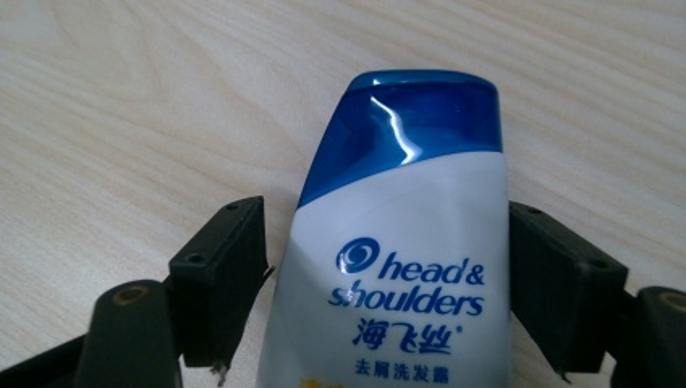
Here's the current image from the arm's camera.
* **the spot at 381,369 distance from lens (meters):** 0.068
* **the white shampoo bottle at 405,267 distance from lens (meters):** 0.070
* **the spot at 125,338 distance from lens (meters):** 0.051
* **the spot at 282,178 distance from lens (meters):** 0.117
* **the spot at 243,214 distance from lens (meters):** 0.081
